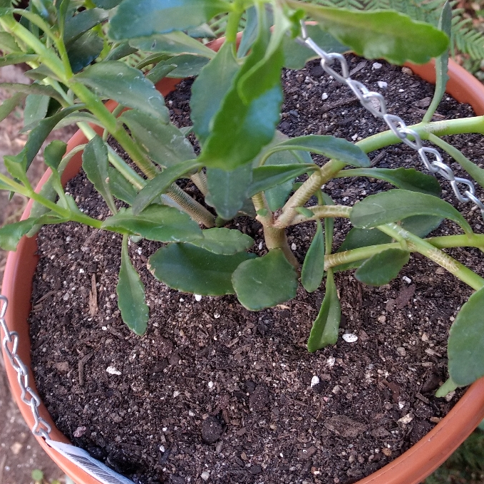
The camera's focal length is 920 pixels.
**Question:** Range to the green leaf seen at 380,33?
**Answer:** Approx. 33.8 centimetres

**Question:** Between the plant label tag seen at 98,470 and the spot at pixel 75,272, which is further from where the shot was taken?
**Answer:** The spot at pixel 75,272

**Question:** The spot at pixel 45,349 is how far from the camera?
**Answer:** Approx. 56.9 centimetres

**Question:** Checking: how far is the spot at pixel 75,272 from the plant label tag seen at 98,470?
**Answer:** Approx. 14.6 centimetres

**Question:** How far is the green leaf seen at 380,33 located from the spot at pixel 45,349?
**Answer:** Approx. 34.2 centimetres

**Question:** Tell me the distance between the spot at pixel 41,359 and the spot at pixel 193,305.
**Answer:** Approx. 10.2 centimetres

